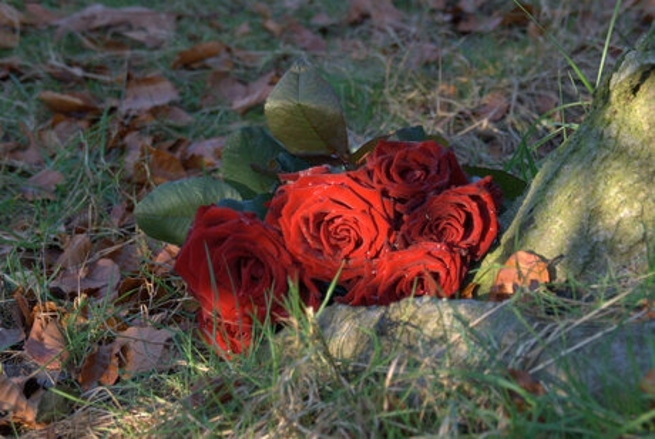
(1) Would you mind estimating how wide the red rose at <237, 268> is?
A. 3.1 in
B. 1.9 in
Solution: A
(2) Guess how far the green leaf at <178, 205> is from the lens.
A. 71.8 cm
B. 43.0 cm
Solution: A
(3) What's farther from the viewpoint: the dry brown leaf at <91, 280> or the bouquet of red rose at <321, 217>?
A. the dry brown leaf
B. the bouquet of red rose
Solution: A
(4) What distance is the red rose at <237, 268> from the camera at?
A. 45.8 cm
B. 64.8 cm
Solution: B
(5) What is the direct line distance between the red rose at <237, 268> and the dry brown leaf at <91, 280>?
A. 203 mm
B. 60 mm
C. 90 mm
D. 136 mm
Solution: A
